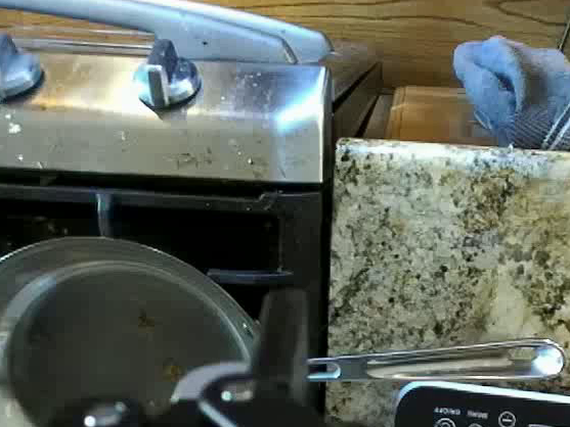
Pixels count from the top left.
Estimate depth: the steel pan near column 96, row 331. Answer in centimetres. Roughly 62.7 centimetres.
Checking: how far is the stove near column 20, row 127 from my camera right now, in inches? It's about 23.0 inches away.
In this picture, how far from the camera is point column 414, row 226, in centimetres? Approximately 59.3 centimetres.
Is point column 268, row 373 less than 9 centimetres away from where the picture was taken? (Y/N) N
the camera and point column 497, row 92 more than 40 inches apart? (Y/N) N
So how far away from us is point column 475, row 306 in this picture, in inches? Maybe 23.8 inches.
